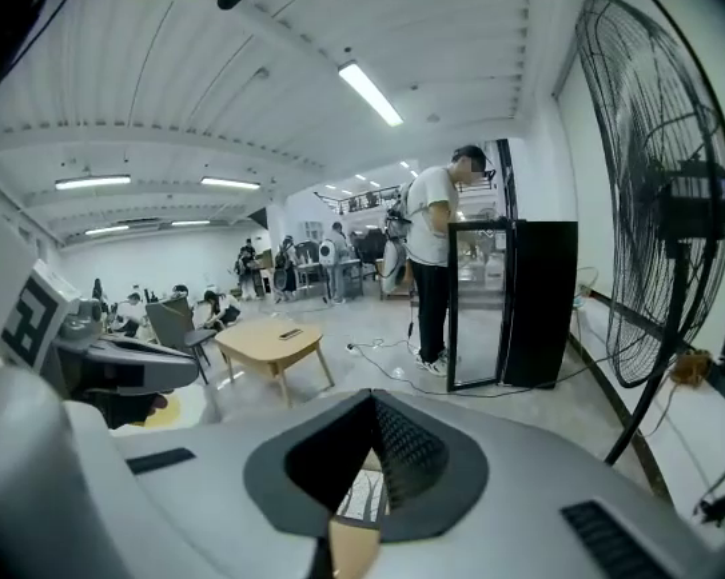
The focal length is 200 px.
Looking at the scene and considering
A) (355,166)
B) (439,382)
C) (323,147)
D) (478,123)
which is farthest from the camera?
(355,166)

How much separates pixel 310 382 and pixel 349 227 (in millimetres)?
4818

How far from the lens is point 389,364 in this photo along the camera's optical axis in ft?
5.516

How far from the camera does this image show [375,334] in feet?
7.801

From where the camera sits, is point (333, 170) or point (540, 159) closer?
point (540, 159)

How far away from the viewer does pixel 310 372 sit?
1700mm

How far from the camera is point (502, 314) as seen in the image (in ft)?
3.436

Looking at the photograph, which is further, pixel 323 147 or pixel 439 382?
pixel 323 147

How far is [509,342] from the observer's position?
1.059m

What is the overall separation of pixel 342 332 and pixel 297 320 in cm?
104.7

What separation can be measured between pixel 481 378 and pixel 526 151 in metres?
3.412

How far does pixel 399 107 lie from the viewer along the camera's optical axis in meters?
2.249

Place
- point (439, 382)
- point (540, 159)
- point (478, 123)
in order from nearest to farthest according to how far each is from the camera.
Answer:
point (439, 382) → point (540, 159) → point (478, 123)

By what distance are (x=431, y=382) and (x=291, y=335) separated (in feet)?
3.528

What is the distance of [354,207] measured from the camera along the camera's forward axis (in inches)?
216.48

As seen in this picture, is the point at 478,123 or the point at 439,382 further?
the point at 478,123

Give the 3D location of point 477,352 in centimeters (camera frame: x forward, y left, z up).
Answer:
(113.6, -72.8, -40.7)

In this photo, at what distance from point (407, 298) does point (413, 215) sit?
2.749 meters

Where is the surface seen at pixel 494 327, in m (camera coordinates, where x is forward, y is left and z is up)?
(1.088, -0.815, -0.237)

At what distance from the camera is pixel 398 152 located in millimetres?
3420

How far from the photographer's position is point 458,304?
1065 millimetres

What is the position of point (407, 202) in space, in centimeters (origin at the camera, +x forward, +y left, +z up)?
(125.3, -29.7, 58.3)

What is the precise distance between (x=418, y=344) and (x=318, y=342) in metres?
1.095
